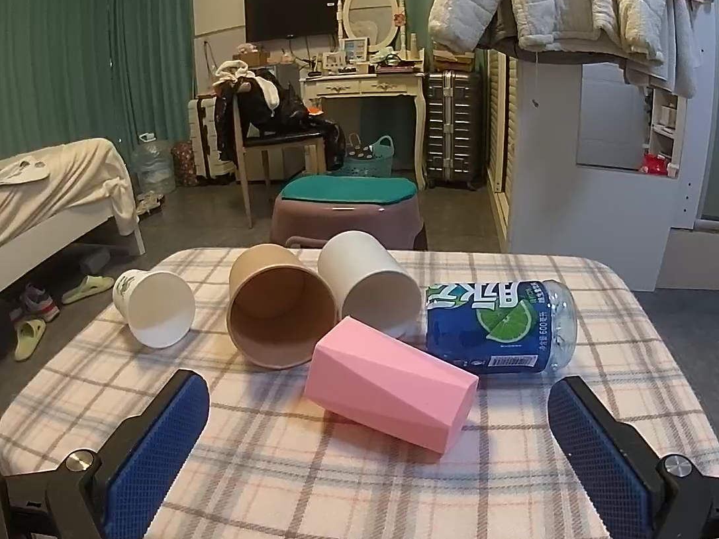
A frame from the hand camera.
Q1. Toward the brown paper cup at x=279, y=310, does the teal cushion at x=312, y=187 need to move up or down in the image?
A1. Down.

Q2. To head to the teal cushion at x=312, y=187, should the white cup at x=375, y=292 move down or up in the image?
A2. Up.

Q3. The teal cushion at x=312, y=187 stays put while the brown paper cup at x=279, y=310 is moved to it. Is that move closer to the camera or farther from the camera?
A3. Farther.

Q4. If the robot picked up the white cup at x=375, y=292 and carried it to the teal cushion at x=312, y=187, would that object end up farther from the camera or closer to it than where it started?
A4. Farther.

